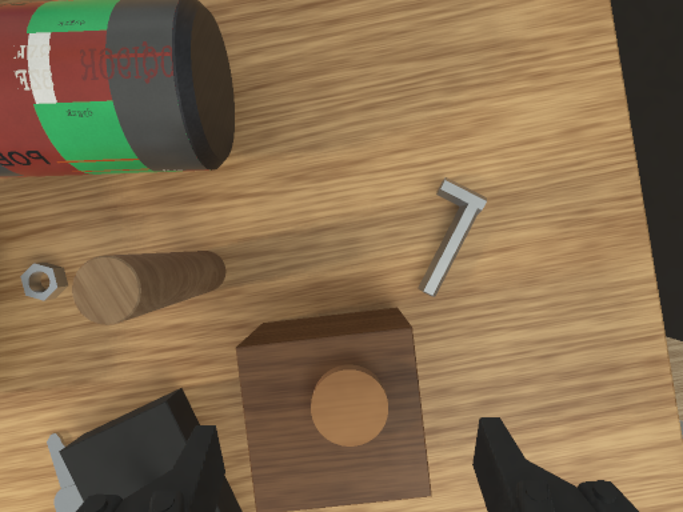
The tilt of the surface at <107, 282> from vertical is 90°.
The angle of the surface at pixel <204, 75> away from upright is 0°.
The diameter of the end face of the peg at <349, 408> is 28 mm.
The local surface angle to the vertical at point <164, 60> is 86°.
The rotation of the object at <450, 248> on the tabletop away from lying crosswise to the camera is 63°.
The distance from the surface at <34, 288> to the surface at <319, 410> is 155 mm.
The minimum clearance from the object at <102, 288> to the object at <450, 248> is 94 mm.
